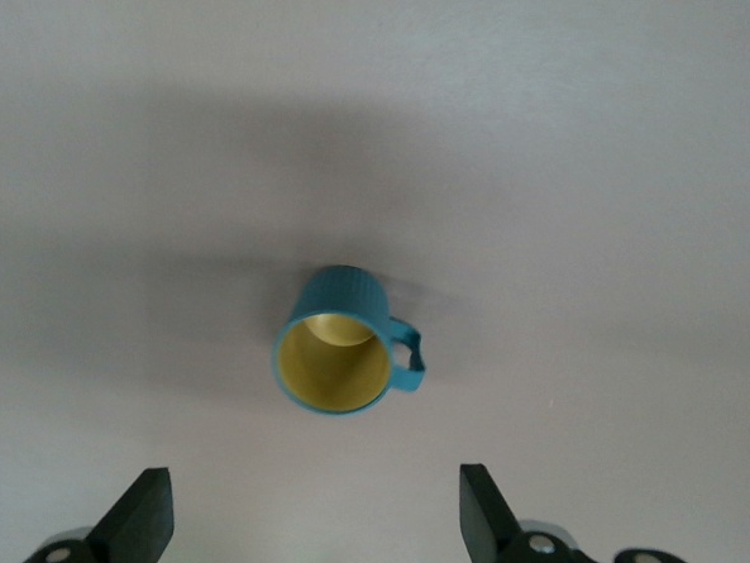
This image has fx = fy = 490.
Is the cup left or right of the gripper, and by how much? (Unit: inches)
0.1 to the right
what's the forward distance to the cup from the fingertips along the approach axis
(Unit: inches) Digits only.
9.0
